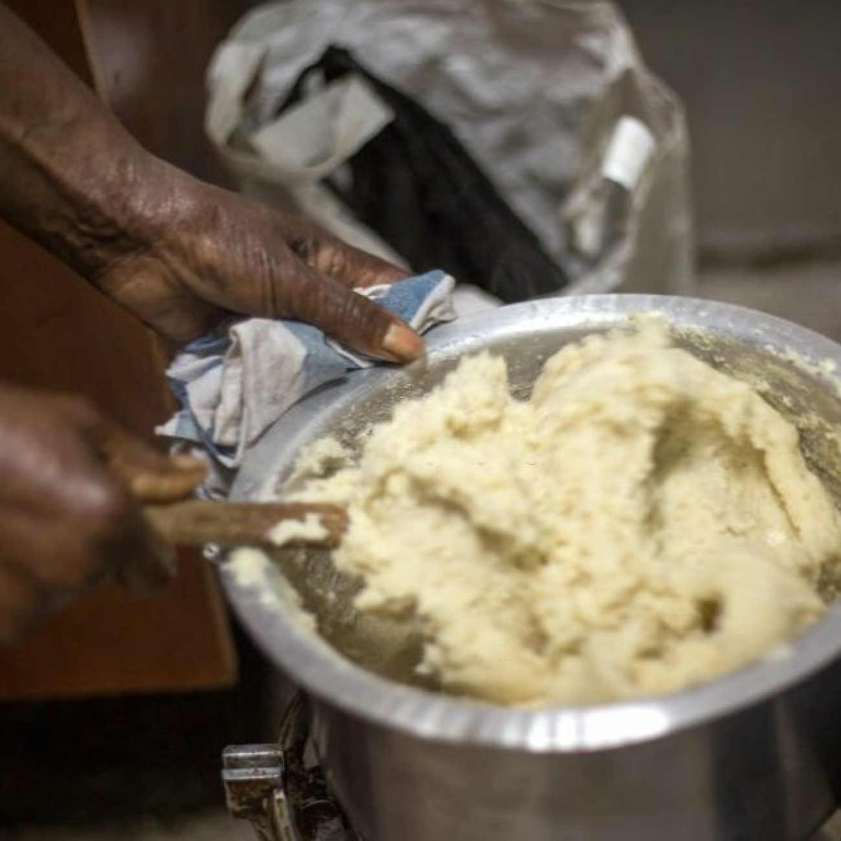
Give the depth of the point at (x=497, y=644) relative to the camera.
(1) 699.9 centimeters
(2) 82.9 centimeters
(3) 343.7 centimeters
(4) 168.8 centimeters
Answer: (2) 82.9 centimeters
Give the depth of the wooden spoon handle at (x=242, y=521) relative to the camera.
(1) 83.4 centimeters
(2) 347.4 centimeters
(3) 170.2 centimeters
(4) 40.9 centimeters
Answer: (1) 83.4 centimeters
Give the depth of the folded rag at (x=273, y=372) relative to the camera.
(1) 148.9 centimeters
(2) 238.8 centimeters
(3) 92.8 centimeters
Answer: (3) 92.8 centimeters
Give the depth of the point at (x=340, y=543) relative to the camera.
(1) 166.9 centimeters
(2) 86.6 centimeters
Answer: (2) 86.6 centimeters
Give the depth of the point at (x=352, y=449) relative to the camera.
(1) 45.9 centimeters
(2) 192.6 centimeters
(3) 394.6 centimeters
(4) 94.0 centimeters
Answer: (4) 94.0 centimeters
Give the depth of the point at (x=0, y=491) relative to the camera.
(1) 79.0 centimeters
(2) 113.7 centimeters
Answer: (1) 79.0 centimeters
